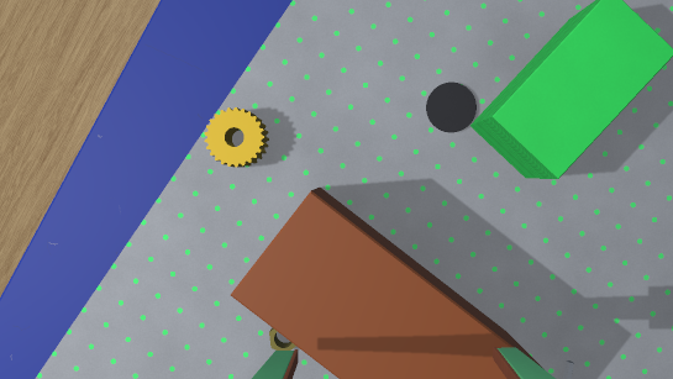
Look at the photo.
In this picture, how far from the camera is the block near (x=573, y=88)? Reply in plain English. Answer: From the look of it, the block near (x=573, y=88) is 18.0 cm from the camera.
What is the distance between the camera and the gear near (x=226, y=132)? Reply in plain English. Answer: The distance between the camera and the gear near (x=226, y=132) comes out to 21.0 cm.
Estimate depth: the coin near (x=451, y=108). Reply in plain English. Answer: Seen from the camera, the coin near (x=451, y=108) lies at a depth of 21.6 cm.
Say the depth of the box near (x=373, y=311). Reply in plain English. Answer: In this image, the depth of the box near (x=373, y=311) is roughly 17.2 cm.
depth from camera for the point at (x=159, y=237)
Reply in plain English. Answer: The z-distance from the camera to the point at (x=159, y=237) is 22.5 cm.
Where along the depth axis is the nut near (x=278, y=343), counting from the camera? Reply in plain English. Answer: From where the picture was taken, the nut near (x=278, y=343) is about 22.1 cm away.
